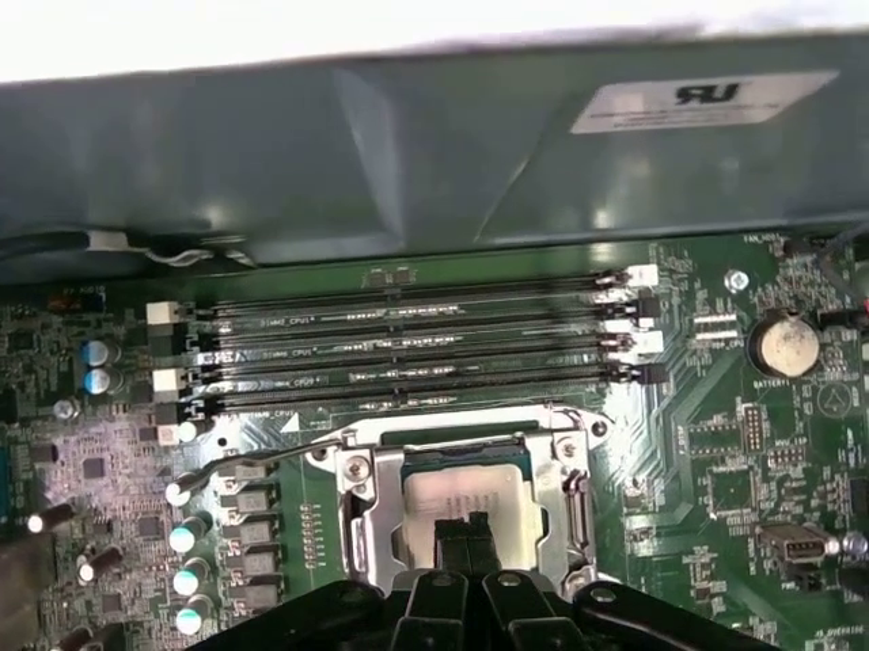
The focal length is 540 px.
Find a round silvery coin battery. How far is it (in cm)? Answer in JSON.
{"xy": [784, 345], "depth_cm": 17.9}
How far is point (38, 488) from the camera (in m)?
0.18
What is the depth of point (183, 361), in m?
0.17
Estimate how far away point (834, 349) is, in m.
0.19
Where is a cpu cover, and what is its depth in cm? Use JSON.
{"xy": [370, 522], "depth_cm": 16.8}
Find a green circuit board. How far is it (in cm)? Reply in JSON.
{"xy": [762, 433], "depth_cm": 18.5}
